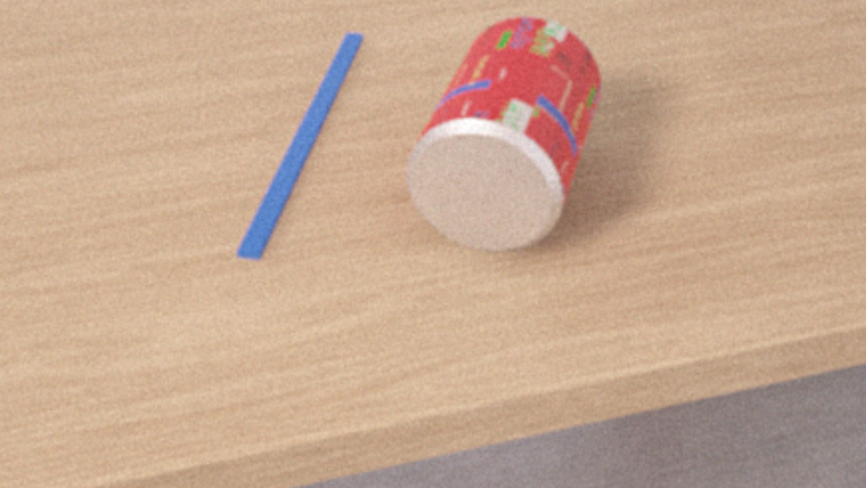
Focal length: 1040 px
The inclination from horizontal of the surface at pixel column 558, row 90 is 39 deg.
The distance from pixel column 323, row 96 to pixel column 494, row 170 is 17.4 cm.
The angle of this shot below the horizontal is 40 deg.
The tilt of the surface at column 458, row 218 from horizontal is 90 deg.
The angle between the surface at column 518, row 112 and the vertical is 72 deg.
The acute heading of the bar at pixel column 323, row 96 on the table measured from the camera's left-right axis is 80 deg.
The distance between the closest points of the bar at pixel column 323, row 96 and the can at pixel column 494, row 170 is 7.1 cm.
